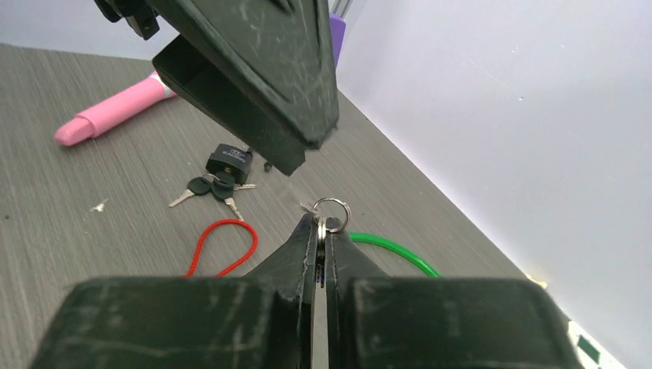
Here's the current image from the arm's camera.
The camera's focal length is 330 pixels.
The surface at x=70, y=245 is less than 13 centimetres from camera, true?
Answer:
no
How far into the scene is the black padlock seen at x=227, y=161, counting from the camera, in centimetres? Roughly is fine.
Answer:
45 centimetres
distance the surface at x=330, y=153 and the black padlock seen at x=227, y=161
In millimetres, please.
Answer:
237 millimetres
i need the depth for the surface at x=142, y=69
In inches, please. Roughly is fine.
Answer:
22 inches
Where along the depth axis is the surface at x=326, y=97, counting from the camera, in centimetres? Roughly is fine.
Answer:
9 centimetres
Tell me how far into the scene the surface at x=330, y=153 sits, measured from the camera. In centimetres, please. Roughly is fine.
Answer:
63 centimetres
